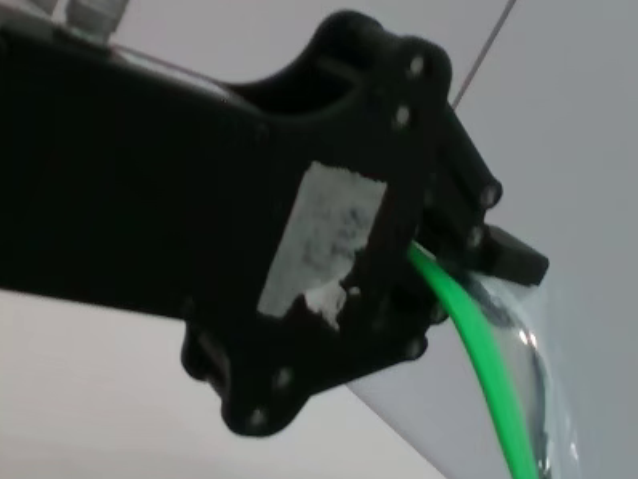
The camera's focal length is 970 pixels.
I'd like the distance from the camera to the point at (101, 345).
Approx. 44.4 cm.
Give me the depth of the point at (153, 425).
Approx. 40.5 cm.
Find the distance between the point at (576, 161) and the camera.
Approx. 48.4 cm.
What distance is there between the point at (101, 345) and the point at (576, 161)?
Approx. 24.6 cm.
What distance separates the point at (242, 478) from the camera?
Approx. 40.4 cm.
what is distance between the point at (625, 265) and the point at (242, 478)
Approx. 20.5 cm.
Please tell me the depth of the point at (629, 191) as seen from the camera.
Approx. 46.2 cm.
